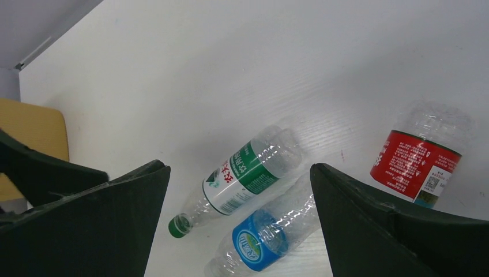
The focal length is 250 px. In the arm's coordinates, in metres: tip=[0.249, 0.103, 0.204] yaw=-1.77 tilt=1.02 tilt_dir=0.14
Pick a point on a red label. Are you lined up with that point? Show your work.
Red label: at (414, 164)
Where the gripper would land if lowered vertically: (314, 160)
Error right in the image ≈ 0.104 m
Error up in the image ≈ 0.000 m
Image right, in the arm's axes = (cos(yaw), sin(yaw)) = (cos(-1.77), sin(-1.77)) = (-0.198, -0.980)
Image up, in the arm's axes = (-sin(yaw), cos(yaw)) = (0.980, -0.198)
Move = error right * image right + error up * image up = 0.104 * (-0.198, -0.980) + 0.000 * (0.980, -0.198) = (-0.021, -0.102) m
Goal = tip + move = (0.249, 0.103) + (-0.021, -0.102) = (0.228, 0.001) m
Length of the move = sqrt((-0.021)^2 + (-0.102)^2) = 0.104 m
Lined up (within 0.02 m)? 0.104 >= 0.02, so no
